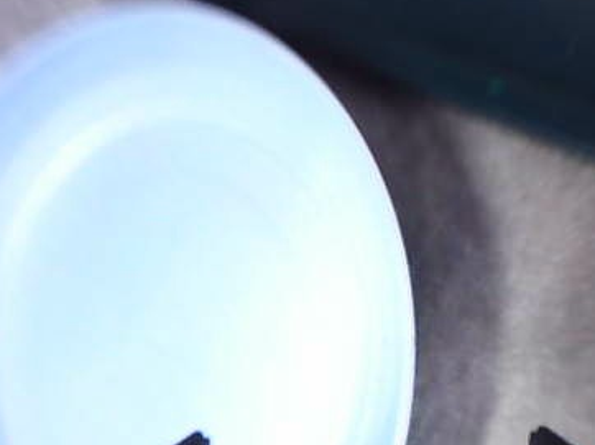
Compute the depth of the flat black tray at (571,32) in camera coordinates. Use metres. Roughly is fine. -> Roughly 0.18 metres.
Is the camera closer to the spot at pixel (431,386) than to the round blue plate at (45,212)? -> Yep
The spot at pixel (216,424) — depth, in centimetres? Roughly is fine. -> I'd say 22 centimetres.
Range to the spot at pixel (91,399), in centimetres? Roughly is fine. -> Its depth is about 25 centimetres.
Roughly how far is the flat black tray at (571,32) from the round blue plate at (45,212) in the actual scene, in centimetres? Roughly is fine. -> Close to 19 centimetres.
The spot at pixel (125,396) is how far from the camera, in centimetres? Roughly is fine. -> 24 centimetres.
